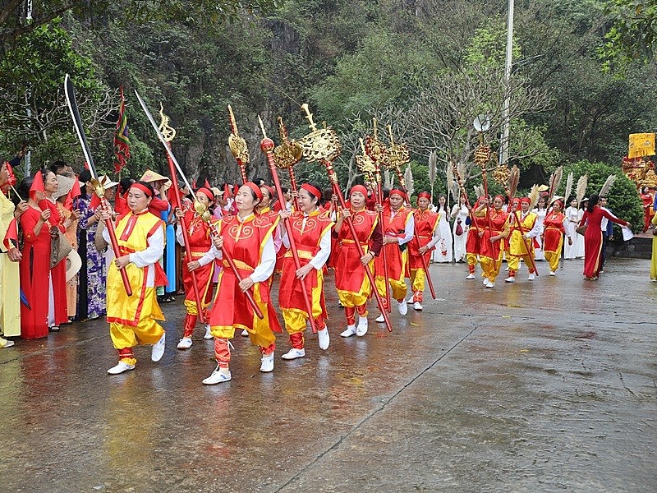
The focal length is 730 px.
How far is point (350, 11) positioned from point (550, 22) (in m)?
9.74

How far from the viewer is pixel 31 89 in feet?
36.9

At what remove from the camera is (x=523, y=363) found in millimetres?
6626

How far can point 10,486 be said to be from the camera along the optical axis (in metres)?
3.72

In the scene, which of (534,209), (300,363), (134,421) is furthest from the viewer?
(534,209)

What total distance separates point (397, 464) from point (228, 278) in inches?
91.9

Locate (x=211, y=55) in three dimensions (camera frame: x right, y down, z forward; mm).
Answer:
(-4651, -7591, 29125)

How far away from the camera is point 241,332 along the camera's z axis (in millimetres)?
8248

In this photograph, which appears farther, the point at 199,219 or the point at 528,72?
the point at 528,72

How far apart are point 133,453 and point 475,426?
213 centimetres

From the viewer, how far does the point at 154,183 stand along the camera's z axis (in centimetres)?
919

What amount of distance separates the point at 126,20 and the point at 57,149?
249 cm

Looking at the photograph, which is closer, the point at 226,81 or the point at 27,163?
the point at 27,163

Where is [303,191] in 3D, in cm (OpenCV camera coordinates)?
(-23, -51, 683)

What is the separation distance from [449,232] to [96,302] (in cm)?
1115

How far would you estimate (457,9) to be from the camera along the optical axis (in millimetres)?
32647

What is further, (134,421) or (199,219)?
(199,219)

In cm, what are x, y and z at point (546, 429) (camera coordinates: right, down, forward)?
(140, 117, 467)

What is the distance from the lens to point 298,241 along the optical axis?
670 centimetres

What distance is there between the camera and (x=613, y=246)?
20724 mm

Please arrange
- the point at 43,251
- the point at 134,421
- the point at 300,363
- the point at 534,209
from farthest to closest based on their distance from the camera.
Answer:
the point at 534,209, the point at 43,251, the point at 300,363, the point at 134,421

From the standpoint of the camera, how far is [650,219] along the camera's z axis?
965 inches

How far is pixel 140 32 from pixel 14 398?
2311 centimetres
